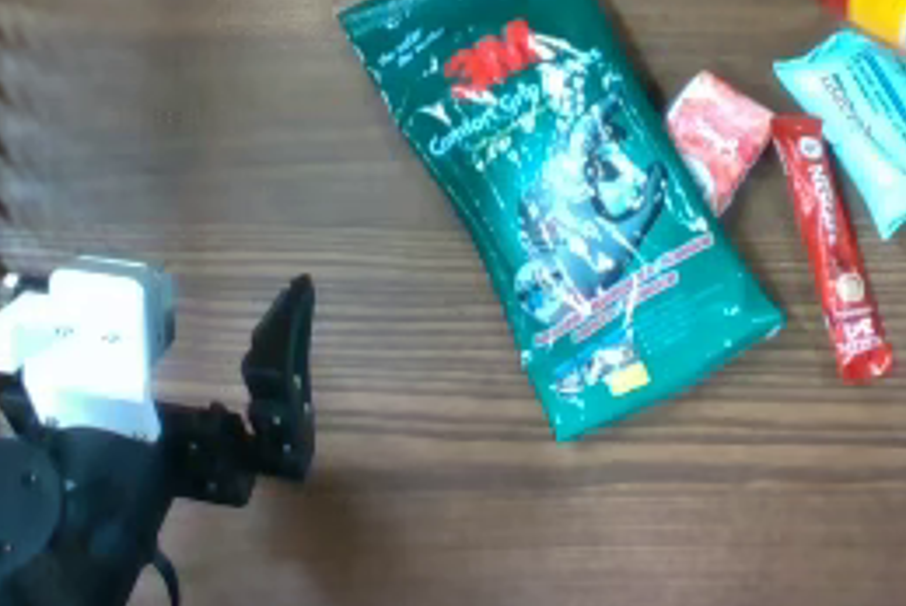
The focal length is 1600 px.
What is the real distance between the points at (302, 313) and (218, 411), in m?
0.08
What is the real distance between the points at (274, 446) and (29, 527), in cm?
15.3
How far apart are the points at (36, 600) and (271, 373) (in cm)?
13.5
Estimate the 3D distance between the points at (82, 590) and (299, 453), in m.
0.12
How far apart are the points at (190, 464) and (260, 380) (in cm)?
5.0
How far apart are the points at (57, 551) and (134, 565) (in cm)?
8.6
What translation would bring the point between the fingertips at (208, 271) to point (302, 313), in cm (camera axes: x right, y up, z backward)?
4.7, -1.7, 1.9
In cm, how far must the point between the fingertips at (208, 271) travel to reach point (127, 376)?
8.1
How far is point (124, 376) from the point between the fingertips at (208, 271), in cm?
8.4
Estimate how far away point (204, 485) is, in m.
0.69
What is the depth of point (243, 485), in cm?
68.8
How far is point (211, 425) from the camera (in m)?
0.65
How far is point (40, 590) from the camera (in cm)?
56.5
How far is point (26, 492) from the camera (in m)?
0.56
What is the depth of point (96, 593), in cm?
62.3
